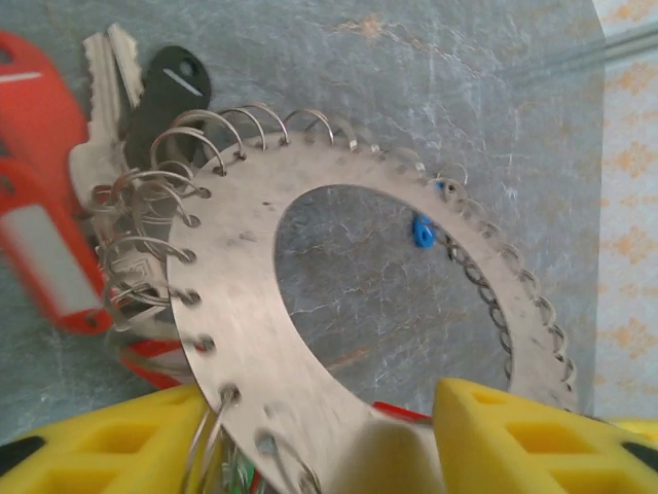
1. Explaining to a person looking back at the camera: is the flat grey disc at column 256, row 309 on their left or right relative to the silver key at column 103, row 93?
left
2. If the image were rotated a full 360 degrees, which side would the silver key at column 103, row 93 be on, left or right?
left
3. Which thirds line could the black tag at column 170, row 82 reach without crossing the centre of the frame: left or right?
left
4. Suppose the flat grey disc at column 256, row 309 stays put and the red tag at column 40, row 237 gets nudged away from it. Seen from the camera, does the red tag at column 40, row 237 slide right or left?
left
